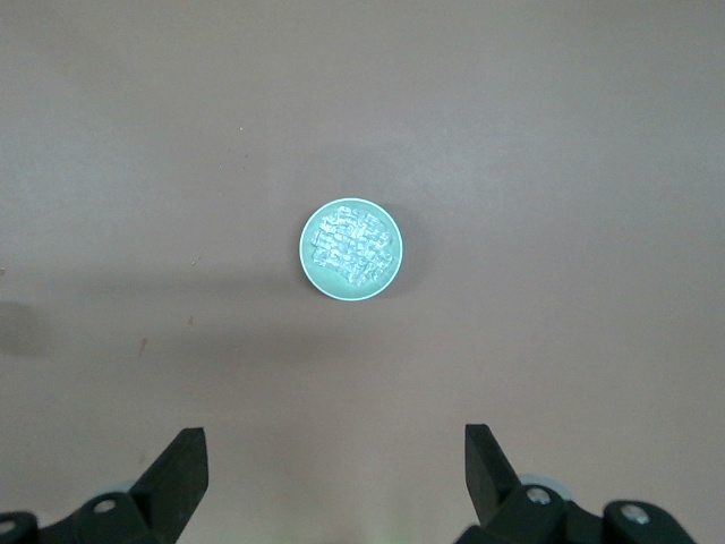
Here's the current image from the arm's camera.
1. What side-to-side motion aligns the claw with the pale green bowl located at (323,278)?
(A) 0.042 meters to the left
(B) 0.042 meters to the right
A
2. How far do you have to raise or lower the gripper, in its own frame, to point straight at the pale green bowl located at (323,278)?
0.003 meters up
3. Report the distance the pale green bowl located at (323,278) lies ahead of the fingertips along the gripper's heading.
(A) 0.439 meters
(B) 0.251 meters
A
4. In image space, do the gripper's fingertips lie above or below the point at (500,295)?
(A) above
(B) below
B
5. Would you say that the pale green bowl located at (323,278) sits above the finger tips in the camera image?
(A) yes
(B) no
A
